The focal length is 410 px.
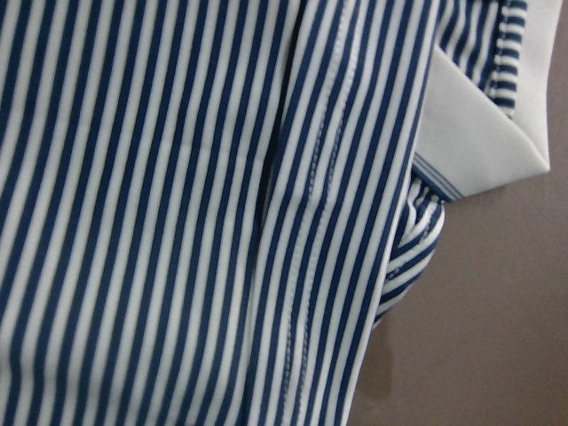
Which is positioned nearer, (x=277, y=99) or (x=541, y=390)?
(x=277, y=99)

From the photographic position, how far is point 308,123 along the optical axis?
0.453 ft

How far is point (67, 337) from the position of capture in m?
0.124

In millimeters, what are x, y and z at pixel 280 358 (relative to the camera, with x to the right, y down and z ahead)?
(-2, 51, 142)

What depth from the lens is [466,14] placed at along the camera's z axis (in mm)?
159

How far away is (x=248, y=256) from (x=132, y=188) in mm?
44

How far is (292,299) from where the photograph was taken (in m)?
0.143

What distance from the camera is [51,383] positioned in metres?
0.125

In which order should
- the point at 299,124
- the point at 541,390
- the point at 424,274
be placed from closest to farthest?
1. the point at 299,124
2. the point at 424,274
3. the point at 541,390

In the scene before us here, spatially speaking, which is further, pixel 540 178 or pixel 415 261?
pixel 540 178

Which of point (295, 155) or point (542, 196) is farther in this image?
point (542, 196)

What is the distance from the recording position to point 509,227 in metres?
0.176

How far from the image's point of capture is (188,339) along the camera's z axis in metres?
0.134

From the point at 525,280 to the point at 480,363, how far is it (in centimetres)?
4.1

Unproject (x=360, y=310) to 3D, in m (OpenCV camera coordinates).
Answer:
(0.027, 0.035, 0.147)

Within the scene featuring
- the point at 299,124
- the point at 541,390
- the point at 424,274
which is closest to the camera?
the point at 299,124

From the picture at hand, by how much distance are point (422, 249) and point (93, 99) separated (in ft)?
0.401

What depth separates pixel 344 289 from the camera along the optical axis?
0.479 ft

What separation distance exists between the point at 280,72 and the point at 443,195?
7.7 cm

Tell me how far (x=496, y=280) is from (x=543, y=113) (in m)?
0.071

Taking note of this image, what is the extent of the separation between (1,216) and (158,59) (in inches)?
2.58

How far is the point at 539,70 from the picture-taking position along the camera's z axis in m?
0.166

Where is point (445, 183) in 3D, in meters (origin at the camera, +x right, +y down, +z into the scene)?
(0.060, -0.011, 0.155)
